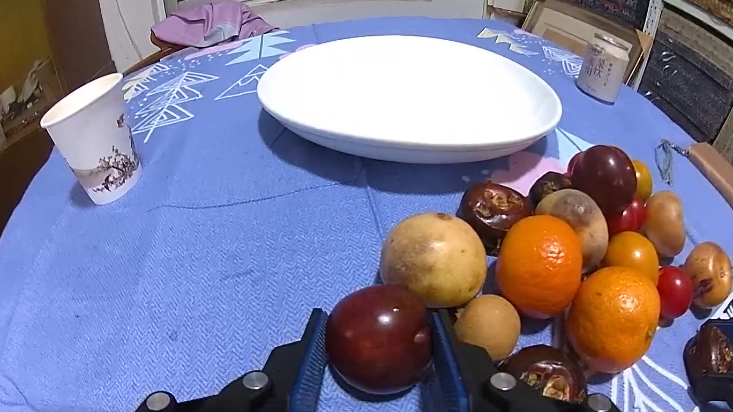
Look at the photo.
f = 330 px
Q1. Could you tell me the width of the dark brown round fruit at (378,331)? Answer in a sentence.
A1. A grasp on the dark brown round fruit at (378,331) requires a jaw opening of about 1.4 inches.

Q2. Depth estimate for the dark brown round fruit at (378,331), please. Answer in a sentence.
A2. The dark brown round fruit at (378,331) has a depth from the camera of 4.1 inches.

